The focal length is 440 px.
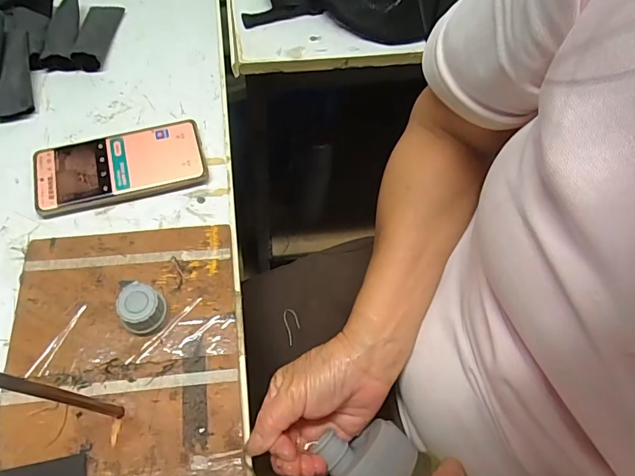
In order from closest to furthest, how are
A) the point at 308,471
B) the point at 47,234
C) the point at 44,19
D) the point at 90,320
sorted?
the point at 308,471
the point at 90,320
the point at 47,234
the point at 44,19

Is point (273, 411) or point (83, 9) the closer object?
point (273, 411)

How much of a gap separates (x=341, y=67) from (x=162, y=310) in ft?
1.174

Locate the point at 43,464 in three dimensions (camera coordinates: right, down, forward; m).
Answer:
(-0.189, 0.157, 0.294)

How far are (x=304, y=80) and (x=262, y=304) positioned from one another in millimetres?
285

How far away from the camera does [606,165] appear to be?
0.194 meters

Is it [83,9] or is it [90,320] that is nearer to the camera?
[90,320]

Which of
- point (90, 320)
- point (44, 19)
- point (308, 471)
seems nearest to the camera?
point (308, 471)

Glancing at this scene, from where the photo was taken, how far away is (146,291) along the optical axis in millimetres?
335

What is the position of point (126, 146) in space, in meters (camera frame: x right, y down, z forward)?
(-0.189, -0.091, 0.428)

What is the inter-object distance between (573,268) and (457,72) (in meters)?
0.147

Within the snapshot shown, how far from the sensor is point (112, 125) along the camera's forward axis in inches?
17.84

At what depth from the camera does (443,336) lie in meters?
0.328

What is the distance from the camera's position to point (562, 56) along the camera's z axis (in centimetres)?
19.9

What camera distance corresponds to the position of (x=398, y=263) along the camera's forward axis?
34.3 cm

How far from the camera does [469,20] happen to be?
283 mm

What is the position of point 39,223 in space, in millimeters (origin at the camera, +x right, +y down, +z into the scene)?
(-257, -13, 394)

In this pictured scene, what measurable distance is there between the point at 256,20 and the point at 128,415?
452 millimetres

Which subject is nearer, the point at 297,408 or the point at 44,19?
the point at 297,408

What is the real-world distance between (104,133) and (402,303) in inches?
13.45

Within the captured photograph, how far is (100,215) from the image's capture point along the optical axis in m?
0.405

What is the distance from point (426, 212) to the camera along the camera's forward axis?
34.6 centimetres

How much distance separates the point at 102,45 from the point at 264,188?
1.652 feet
